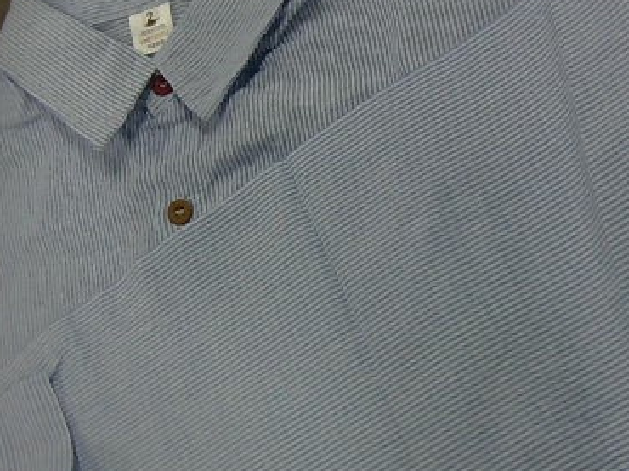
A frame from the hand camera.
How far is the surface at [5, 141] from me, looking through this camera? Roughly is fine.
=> 451mm
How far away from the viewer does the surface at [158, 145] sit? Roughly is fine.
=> 414mm
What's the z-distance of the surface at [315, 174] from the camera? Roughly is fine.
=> 372mm
